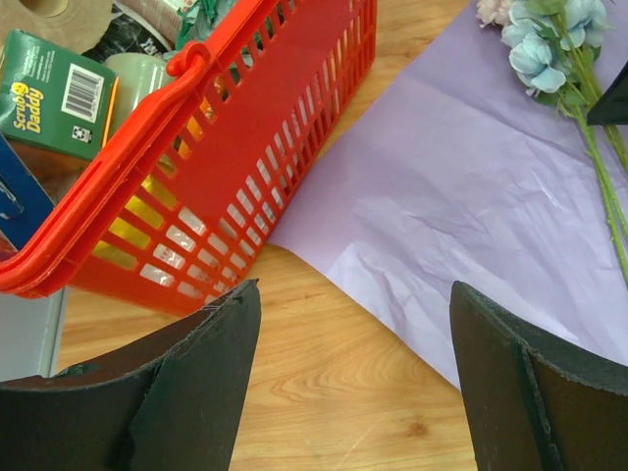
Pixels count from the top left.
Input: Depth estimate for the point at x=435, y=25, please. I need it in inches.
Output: About 21.6 inches from the camera.
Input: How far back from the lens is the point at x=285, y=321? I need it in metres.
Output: The depth is 0.415 metres.
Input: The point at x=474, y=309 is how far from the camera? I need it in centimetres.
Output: About 11.4 centimetres.
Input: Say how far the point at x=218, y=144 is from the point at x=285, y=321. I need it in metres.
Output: Roughly 0.187 metres in a straight line.
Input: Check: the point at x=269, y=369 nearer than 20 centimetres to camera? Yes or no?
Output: no
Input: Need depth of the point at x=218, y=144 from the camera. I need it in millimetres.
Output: Maybe 304 millimetres.
